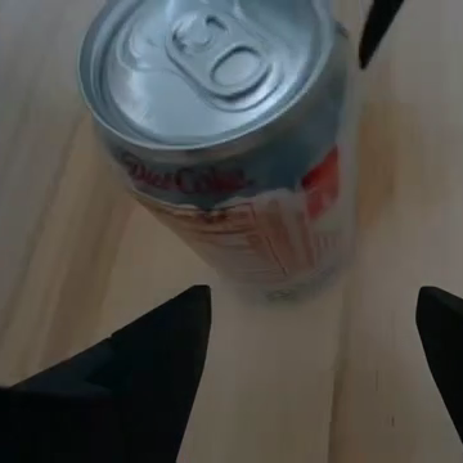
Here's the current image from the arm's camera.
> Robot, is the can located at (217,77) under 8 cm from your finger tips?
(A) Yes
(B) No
A
